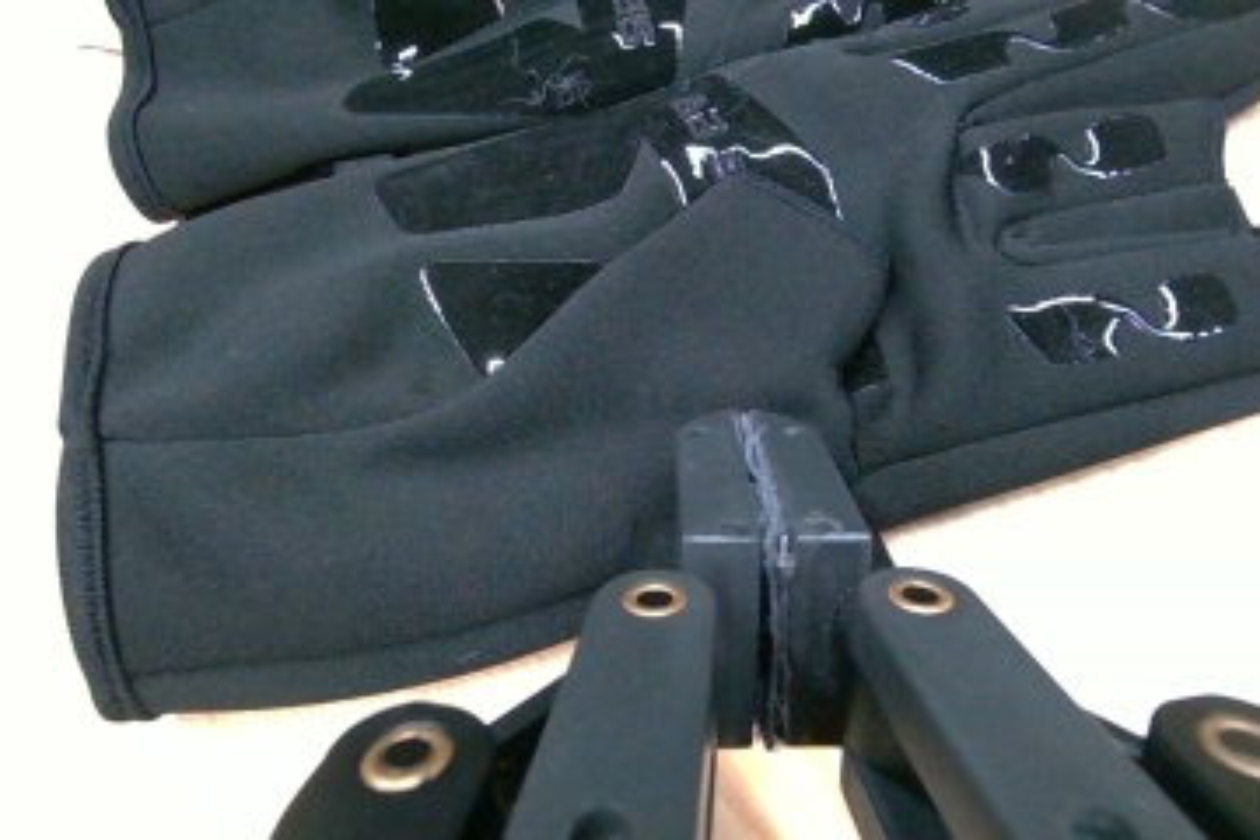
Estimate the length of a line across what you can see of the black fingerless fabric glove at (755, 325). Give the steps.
Physical span ≈ 20.7 cm
Opposite edges: (62, 513), (1234, 196)
Span in the image = √((1234 − 62)² + (513 − 196)²) = 1214 px
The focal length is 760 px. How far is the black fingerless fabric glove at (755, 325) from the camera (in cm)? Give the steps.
Depth = focal length × physical span / span in the image = 760 × 20.7 / 1214 = 13.0 cm
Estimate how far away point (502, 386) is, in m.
0.12
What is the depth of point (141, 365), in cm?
12.2
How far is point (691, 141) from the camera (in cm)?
15.1
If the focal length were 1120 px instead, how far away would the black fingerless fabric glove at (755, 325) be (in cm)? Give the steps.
Depth = focal length × physical span / span in the image = 1120 × 20.7 / 1214 = 19.1 cm
